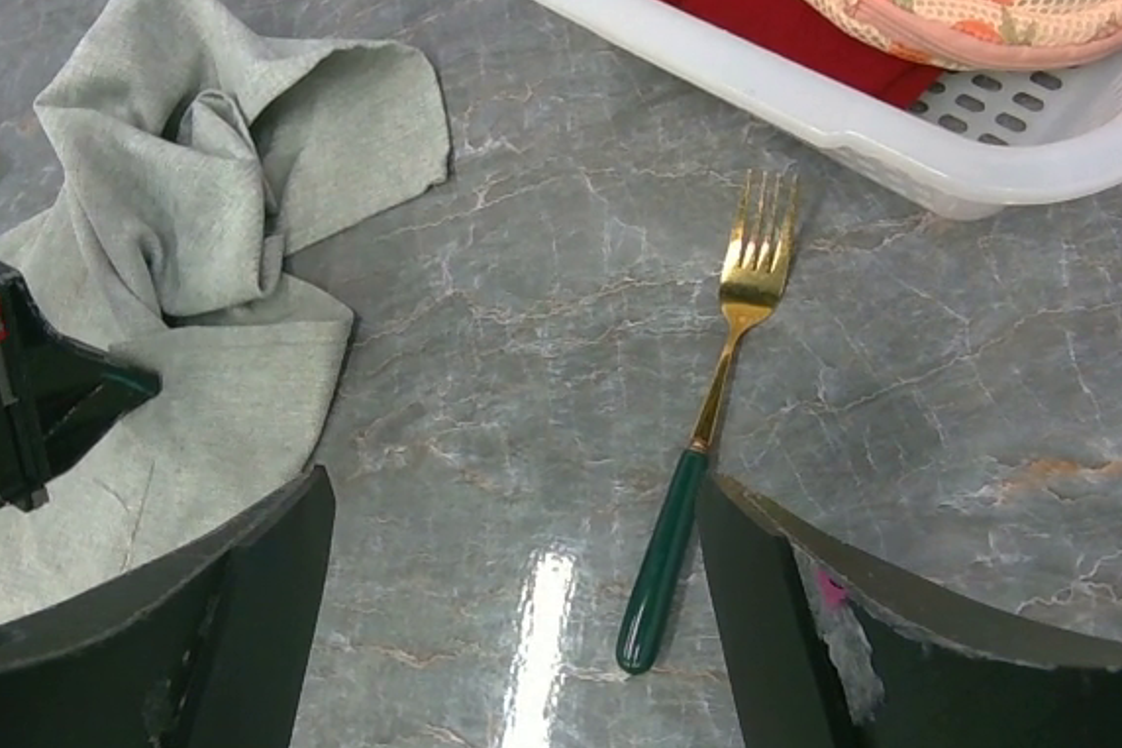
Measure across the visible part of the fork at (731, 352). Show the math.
Real size ≈ 19.8 cm
Edge pixels: (642, 673), (781, 177)
Apparent size = √((781 − 642)² + (673 − 177)²) = 515 px
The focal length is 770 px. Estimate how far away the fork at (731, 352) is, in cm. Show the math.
Distance = focal length × real size ÷ apparent size = 770 × 19.8 ÷ 515 = 29.6 cm
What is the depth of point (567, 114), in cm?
35.6
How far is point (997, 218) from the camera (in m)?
0.27
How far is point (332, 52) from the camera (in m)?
0.42
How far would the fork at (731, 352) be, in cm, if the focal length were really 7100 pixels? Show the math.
Distance = focal length × real size ÷ apparent size = 7100 × 19.8 ÷ 515 = 273.0 cm
